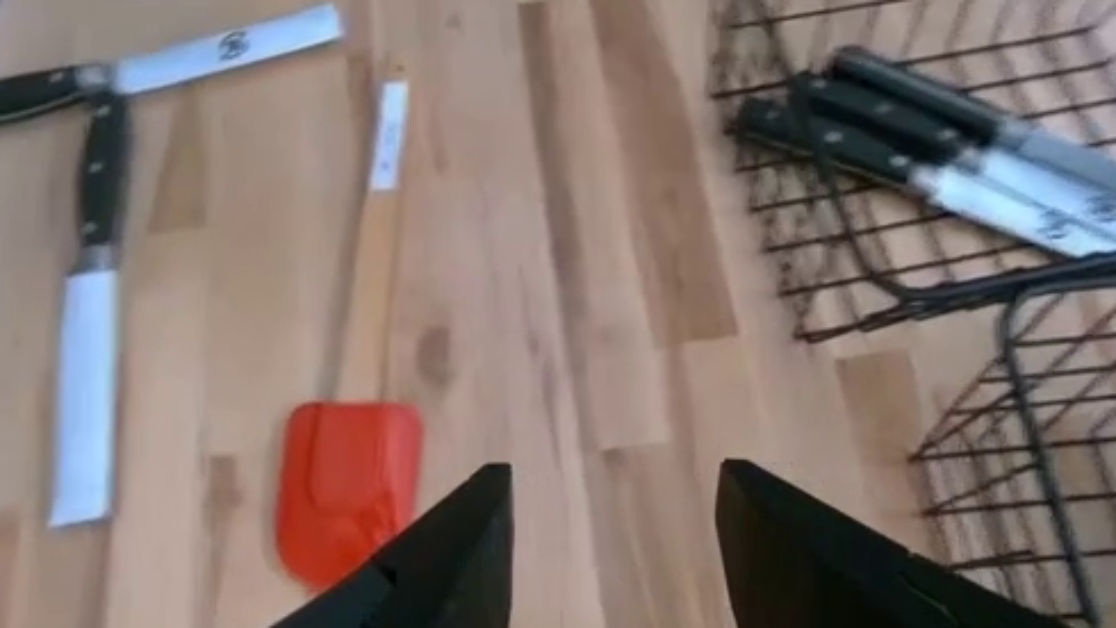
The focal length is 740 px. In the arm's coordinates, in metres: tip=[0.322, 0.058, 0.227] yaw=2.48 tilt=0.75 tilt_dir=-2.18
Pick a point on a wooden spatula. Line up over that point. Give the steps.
Wooden spatula: at (351, 438)
Where the gripper would land: (607, 606)
Error right in the image ≈ -0.116 m
Error up in the image ≈ 0.072 m
Image right, in the arm's axes = (cos(yaw), sin(yaw)) = (cos(2.48), sin(2.48)) = (-0.789, 0.614)
Image up, in the arm's axes = (-sin(yaw), cos(yaw)) = (-0.614, -0.789)
Move = error right × image right + error up × image up = -0.116 × (-0.789, 0.614) + 0.072 × (-0.614, -0.789) = (0.047, -0.128) m
New position = tip + move = (0.322, 0.058) + (0.047, -0.128) = (0.369, -0.070) m
Distance to move = √(0.047² + (-0.128)²) = 0.136 m
Already lined up (within 0.02 m)? 0.136 ≥ 0.02, so no
